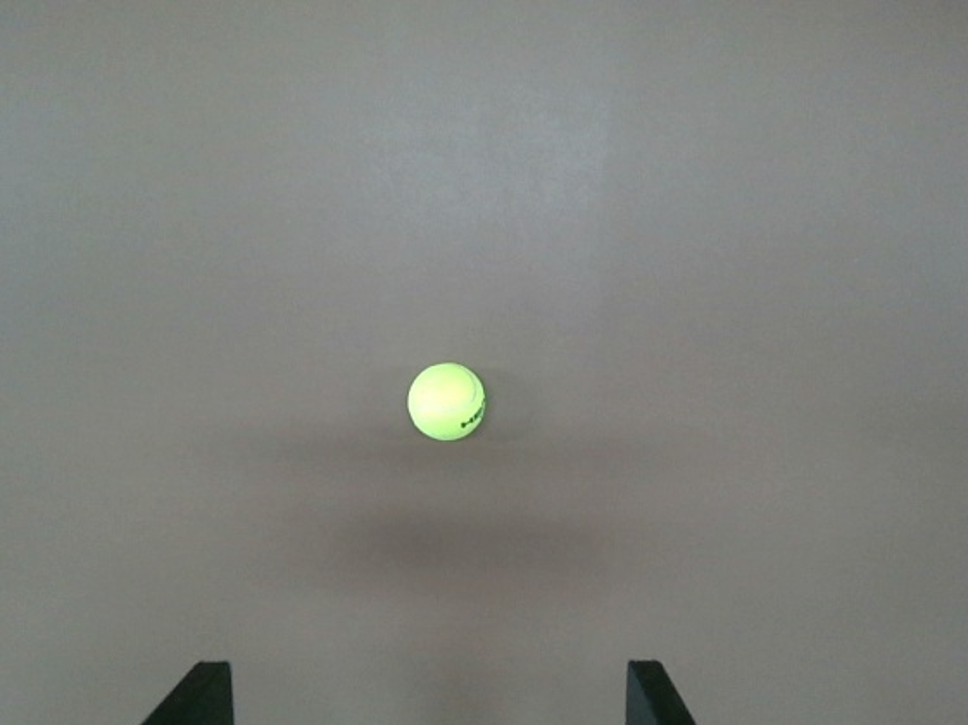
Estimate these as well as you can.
Can you confirm the jaws are lined up with the tennis ball to within 0.02 m? Return JSON. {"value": false}
What's the camera's distance to the tennis ball? (Unit: meters) Round it. Return JSON. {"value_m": 0.55}
